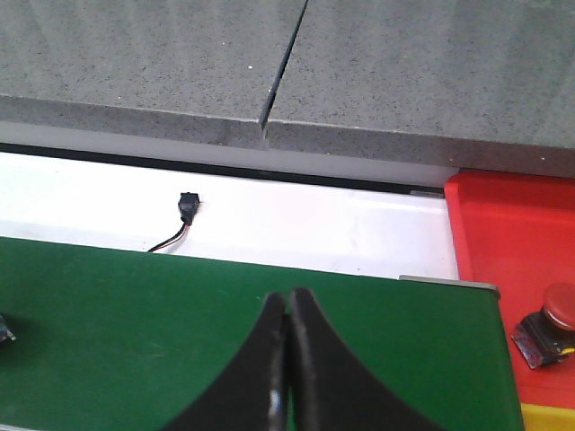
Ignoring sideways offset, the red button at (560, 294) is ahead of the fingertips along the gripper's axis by 20.3 cm.
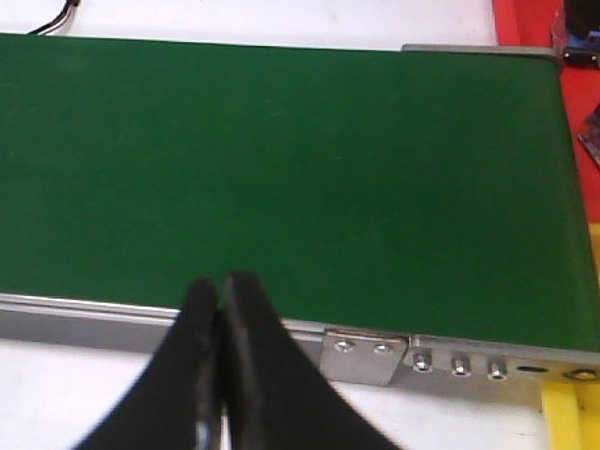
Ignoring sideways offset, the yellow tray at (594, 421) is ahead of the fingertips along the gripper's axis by 14.0 cm.
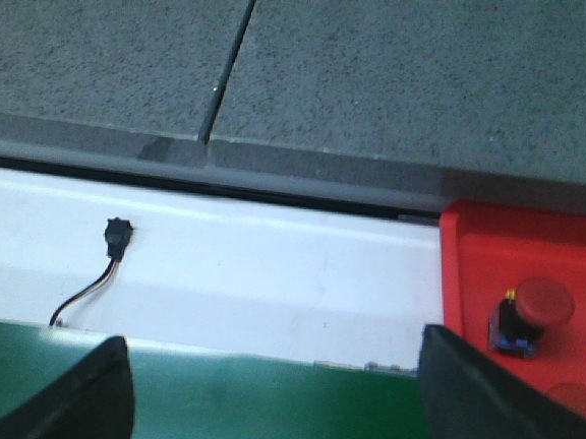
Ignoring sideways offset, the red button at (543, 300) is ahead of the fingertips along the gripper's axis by 21.4 cm.
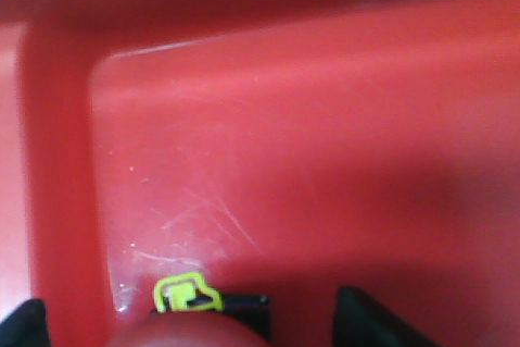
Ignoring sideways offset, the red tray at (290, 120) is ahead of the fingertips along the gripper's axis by 7.0 cm.
